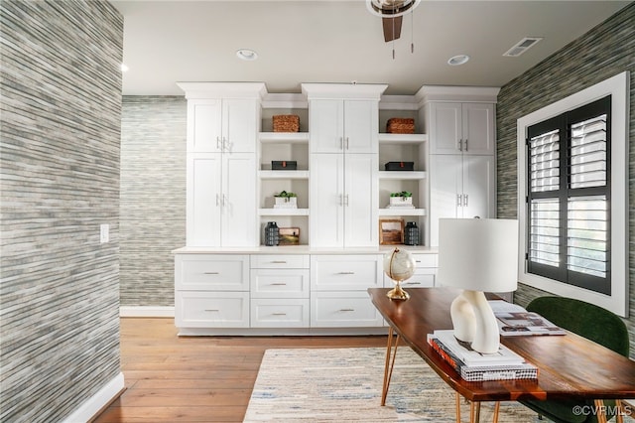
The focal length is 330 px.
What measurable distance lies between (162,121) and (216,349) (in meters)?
2.64

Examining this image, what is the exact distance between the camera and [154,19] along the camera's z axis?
2.35 meters

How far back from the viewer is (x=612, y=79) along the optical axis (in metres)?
2.24

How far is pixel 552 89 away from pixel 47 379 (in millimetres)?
4078

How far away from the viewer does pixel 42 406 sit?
1616 mm

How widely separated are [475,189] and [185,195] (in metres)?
3.35

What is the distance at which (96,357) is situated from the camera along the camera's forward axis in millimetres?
2051

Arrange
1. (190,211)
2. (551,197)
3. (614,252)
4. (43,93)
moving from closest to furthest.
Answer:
(43,93)
(614,252)
(551,197)
(190,211)

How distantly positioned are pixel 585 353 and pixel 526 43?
8.10 feet

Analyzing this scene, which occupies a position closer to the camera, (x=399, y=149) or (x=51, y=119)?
(x=51, y=119)

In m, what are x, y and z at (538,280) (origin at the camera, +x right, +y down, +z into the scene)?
(2.01, 0.63, 3.00)

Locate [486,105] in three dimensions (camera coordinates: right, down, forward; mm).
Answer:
(1903, -1189, 3709)

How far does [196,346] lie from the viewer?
10.2 feet

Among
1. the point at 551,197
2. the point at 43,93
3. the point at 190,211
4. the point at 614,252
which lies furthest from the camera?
the point at 190,211

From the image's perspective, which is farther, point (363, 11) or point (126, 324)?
point (126, 324)

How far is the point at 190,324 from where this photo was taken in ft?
10.8

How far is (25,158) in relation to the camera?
1522 mm

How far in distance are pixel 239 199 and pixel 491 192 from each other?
280cm

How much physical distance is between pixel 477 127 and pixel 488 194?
2.48 feet

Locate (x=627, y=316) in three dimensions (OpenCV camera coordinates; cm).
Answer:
(203, 69, 216)

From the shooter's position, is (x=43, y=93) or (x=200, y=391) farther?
(x=200, y=391)

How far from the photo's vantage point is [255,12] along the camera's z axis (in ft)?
7.44

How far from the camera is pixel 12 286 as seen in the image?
1.45 meters
